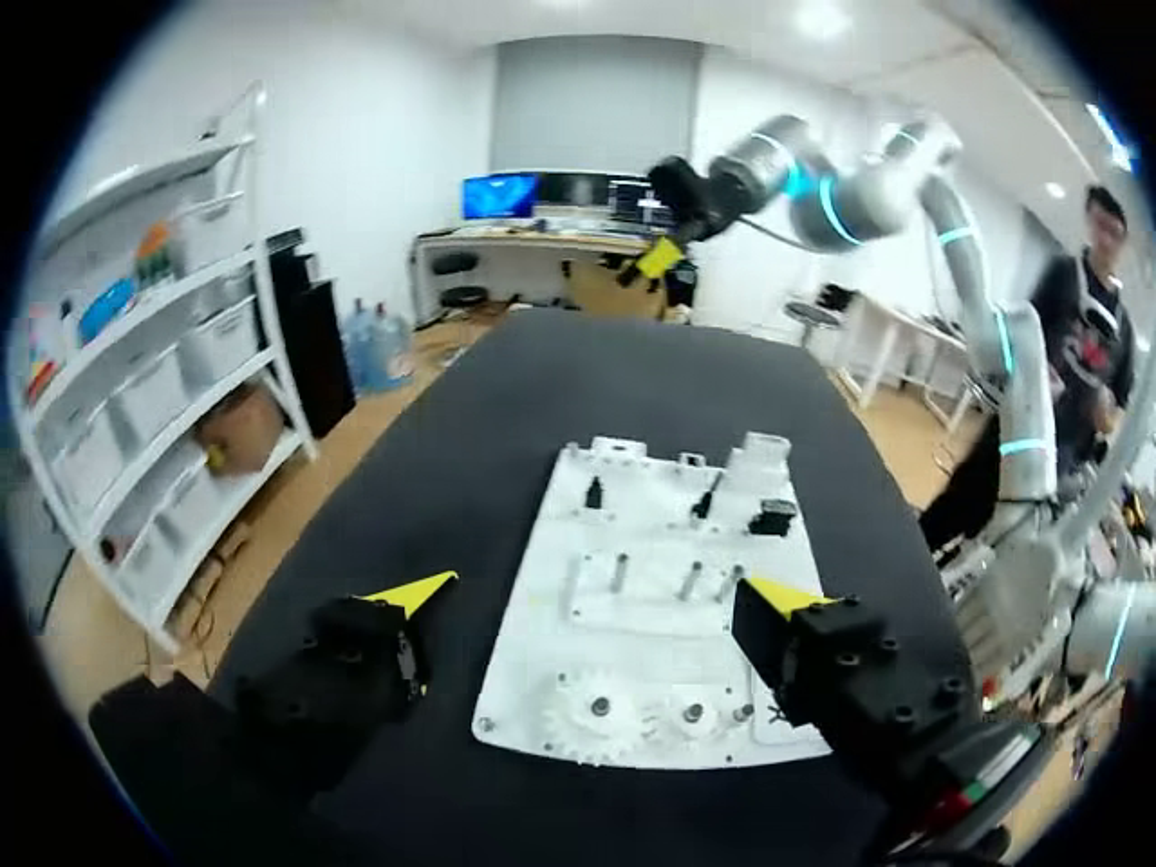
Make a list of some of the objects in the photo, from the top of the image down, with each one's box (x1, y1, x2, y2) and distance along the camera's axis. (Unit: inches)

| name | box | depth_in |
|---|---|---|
| computer monitor | [462, 173, 538, 219] | 100.4 |
| white desk | [408, 226, 650, 325] | 114.3 |
| black stool | [430, 251, 489, 367] | 76.5 |
| white desk | [834, 293, 968, 430] | 84.4 |
| white plastic board | [473, 434, 829, 769] | 9.1 |
| black plastic part | [585, 477, 603, 509] | 12.3 |
| black plastic part | [748, 500, 798, 536] | 11.7 |
| white gear | [544, 672, 647, 766] | 6.6 |

